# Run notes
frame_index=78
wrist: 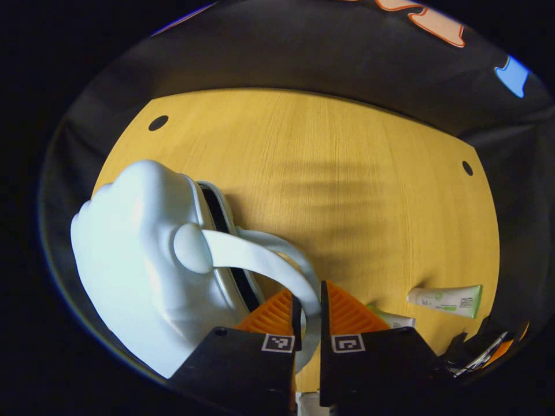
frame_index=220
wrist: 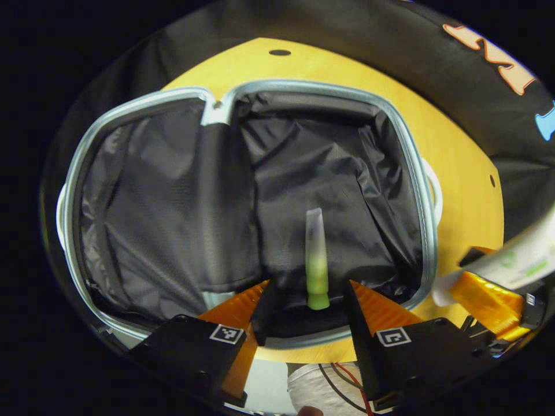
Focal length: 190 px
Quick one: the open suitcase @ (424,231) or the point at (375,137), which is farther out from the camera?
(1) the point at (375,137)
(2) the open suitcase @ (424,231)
1
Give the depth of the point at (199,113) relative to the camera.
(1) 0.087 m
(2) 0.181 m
2
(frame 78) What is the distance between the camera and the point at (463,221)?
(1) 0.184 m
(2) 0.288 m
2
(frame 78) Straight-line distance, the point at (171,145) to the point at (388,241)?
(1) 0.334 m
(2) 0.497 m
2
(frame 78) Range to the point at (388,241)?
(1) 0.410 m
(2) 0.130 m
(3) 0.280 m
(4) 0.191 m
3
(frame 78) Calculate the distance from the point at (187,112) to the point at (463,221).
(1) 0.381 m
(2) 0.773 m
2
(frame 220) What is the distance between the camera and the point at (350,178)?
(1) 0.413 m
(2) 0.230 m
2
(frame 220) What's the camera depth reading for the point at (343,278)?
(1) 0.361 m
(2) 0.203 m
2
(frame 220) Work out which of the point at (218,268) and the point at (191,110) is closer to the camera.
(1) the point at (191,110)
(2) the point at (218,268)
2
